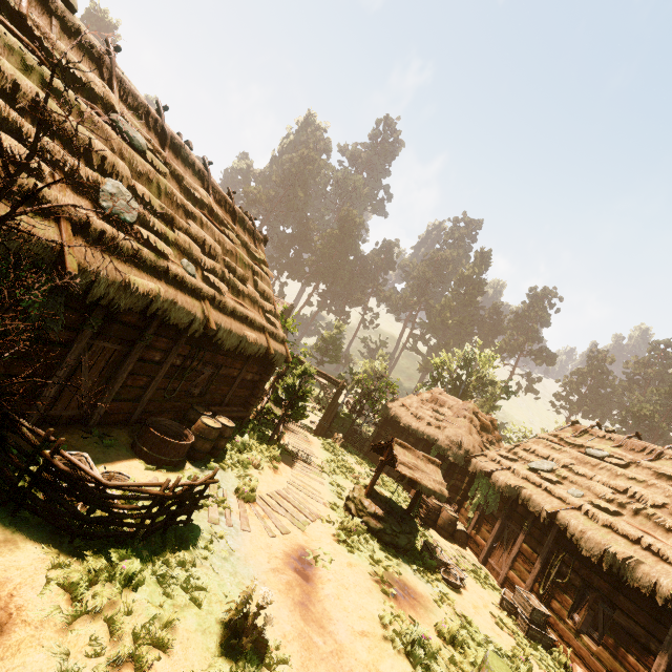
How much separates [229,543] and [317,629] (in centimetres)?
225

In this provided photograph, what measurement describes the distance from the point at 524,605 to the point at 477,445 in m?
8.67

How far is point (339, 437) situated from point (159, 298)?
15.0 m

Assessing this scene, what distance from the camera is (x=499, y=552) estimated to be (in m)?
13.6

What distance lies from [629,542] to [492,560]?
5.57 metres

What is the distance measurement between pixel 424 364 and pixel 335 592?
55809mm

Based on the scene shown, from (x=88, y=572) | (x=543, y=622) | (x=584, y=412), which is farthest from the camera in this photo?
(x=584, y=412)

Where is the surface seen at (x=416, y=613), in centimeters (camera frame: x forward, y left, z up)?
(788, -188, -652)

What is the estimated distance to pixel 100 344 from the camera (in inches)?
286

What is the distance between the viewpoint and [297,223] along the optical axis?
63312 millimetres

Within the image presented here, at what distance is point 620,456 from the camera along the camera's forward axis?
1398 cm

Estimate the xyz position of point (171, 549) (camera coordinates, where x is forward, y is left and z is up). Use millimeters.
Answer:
(5641, 2759, -3587)

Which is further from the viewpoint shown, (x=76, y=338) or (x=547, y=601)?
(x=547, y=601)

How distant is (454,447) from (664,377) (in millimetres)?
57223

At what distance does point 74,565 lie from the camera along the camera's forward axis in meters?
4.39

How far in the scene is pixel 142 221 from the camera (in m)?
7.64

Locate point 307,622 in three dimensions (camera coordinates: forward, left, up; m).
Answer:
(5.93, 0.51, -5.05)

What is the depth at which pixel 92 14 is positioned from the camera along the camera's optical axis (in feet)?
226

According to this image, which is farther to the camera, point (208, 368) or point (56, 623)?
point (208, 368)

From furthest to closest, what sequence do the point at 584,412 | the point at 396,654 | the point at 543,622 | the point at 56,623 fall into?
1. the point at 584,412
2. the point at 543,622
3. the point at 396,654
4. the point at 56,623

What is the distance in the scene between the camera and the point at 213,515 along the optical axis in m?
7.32

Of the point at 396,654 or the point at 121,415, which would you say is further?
the point at 121,415

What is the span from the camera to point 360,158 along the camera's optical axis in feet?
260
